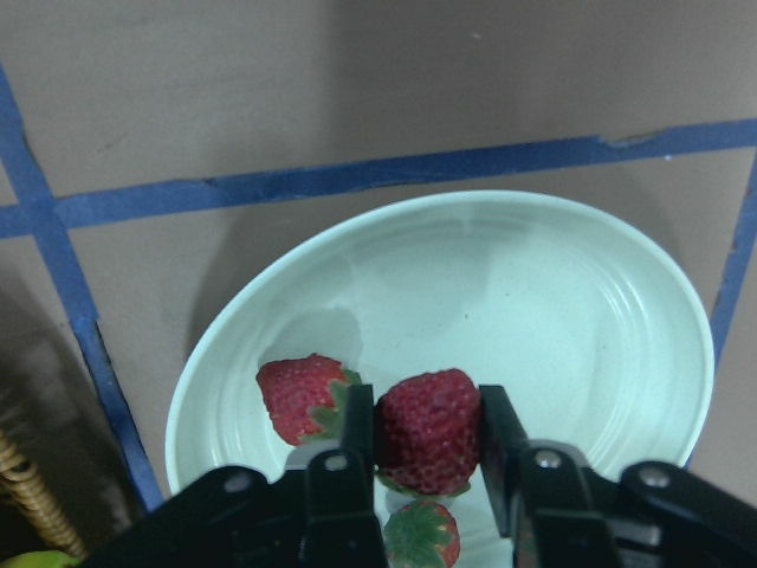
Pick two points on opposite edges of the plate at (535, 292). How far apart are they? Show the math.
Actual size: about 16.8 cm
Edge pixels: (198, 345), (709, 330)
Size in the image = sqrt((709 - 198)^2 + (345 - 330)^2) = 511 px
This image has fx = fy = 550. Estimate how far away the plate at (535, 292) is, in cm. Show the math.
Depth = focal length * actual size / size in the image = 550 * 16.8 / 511 = 18.1 cm
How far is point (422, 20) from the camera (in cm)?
15.4
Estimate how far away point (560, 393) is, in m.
0.218
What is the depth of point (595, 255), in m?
0.179
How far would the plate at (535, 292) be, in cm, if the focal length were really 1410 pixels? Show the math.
Depth = focal length * actual size / size in the image = 1410 * 16.8 / 511 = 46.4 cm
